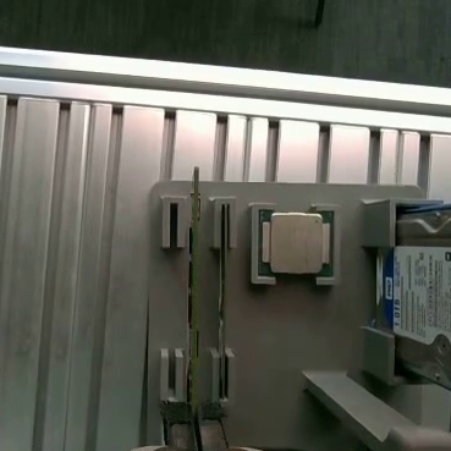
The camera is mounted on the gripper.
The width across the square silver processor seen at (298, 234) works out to 4.4 cm.
